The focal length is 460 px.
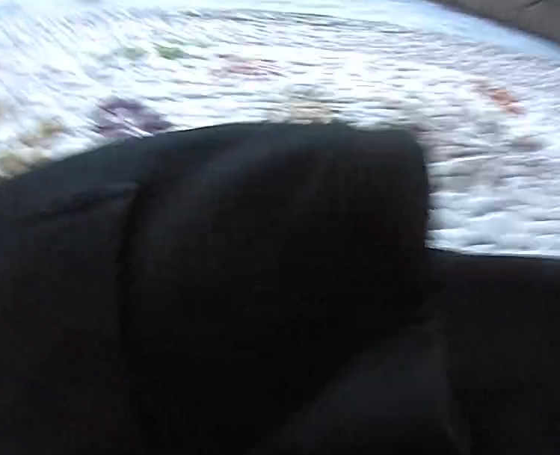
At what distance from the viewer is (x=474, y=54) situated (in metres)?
0.583

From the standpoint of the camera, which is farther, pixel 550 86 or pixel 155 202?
pixel 550 86

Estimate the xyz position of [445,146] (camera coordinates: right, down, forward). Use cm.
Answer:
(12.3, -6.6, 33.5)

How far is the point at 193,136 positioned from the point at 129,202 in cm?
3.2

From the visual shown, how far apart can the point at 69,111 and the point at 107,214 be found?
0.246m

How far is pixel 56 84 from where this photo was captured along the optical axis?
0.371 metres

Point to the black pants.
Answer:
[190, 317]

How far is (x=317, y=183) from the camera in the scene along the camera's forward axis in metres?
0.135

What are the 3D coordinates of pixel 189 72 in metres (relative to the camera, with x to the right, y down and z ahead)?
(-0.087, -0.144, 0.400)

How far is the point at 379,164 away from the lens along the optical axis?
138mm

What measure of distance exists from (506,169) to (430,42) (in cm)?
34.1

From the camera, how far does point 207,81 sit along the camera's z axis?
0.386 meters

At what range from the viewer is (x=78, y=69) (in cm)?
39.7

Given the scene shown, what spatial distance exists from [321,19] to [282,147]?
0.543 metres

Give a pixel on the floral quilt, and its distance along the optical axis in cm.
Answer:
[324,63], 45.0 cm

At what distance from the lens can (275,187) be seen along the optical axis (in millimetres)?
134

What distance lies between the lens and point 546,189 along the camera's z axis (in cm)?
31.5

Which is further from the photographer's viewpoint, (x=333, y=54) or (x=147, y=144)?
(x=333, y=54)

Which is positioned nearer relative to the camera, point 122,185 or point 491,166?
point 122,185
